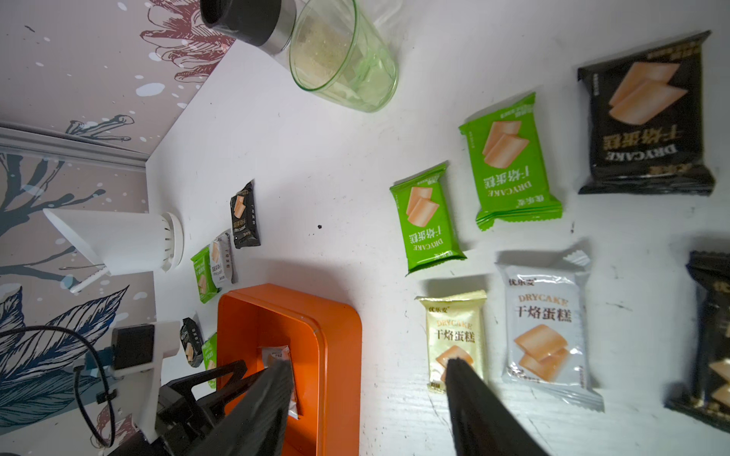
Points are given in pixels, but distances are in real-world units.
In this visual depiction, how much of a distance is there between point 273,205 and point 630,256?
35.5 centimetres

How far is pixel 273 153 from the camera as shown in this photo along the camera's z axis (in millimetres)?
359

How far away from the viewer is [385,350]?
0.253 metres

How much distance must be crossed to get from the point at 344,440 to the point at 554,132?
0.294 meters

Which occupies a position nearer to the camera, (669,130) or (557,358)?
(669,130)

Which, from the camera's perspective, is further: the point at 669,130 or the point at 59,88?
the point at 59,88

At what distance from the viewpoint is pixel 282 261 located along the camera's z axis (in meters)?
0.345

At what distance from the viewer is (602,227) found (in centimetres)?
16.2

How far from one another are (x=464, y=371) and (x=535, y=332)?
0.120m

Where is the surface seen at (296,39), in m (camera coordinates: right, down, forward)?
(-0.060, -0.153, 0.222)

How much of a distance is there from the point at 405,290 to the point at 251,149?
1.007ft

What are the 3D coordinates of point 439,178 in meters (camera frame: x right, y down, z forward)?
(0.064, -0.040, 0.222)

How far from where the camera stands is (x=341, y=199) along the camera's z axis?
28.7 cm

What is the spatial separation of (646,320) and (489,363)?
0.097 meters

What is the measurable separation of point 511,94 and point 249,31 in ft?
0.682

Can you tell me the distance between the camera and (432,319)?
211mm

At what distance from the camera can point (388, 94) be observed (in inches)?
9.58

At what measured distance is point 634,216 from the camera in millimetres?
154

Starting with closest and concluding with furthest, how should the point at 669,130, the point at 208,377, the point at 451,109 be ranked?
the point at 669,130 < the point at 451,109 < the point at 208,377

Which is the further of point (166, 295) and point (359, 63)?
point (166, 295)

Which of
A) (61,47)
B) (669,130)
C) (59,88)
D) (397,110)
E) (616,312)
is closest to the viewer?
(669,130)

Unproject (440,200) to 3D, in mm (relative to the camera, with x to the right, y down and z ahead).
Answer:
(61, -21, 208)

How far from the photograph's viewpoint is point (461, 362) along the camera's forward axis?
0.089 m
